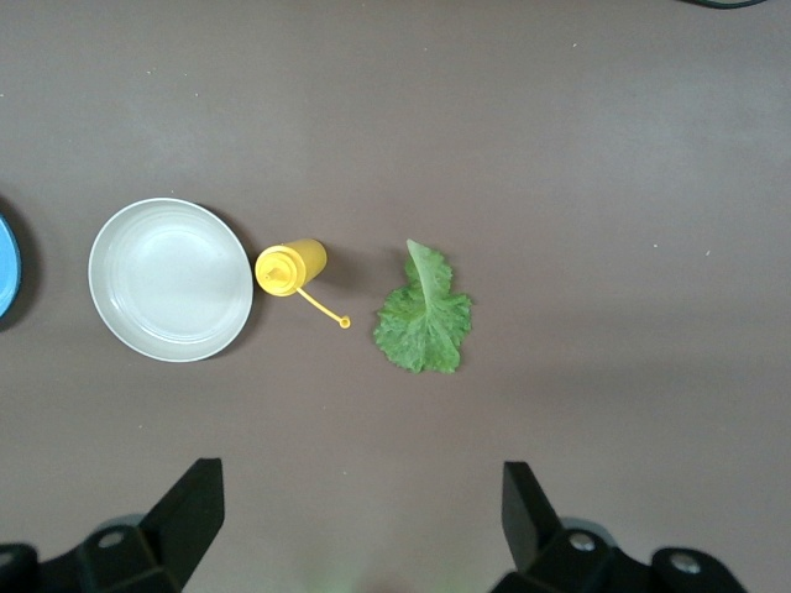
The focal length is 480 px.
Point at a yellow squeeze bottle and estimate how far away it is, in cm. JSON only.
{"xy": [287, 266], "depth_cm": 43.2}
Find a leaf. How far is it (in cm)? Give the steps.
Location: (422, 330)
Edges: (406, 368), (448, 266)
Apparent span = √((448 − 406)² + (368 − 266)²) = 110 px
Actual span ≈ 13.6 cm
Distance = focal length × actual span ÷ apparent span = 480 × 13.6 ÷ 110 = 59.3 cm
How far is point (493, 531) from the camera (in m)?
0.651
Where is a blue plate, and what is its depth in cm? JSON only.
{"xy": [9, 252], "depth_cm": 57.1}
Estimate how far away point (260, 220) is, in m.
0.574
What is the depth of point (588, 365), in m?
0.600
